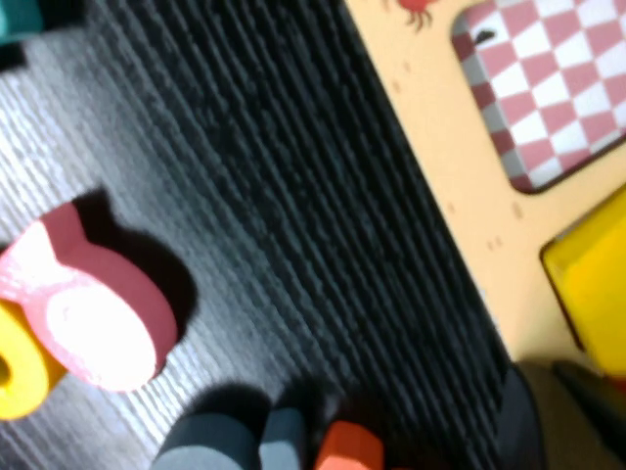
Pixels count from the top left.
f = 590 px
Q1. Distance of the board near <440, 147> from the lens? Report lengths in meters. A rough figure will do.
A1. 0.11 meters

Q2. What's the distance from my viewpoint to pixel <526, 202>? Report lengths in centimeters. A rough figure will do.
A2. 11 centimeters

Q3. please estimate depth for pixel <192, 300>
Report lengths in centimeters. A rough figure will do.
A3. 13 centimeters

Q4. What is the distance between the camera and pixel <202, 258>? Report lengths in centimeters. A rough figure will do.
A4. 13 centimeters

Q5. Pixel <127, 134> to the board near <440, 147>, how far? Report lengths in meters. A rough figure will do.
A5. 0.06 meters

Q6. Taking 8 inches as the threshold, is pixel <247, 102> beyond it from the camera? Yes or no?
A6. No

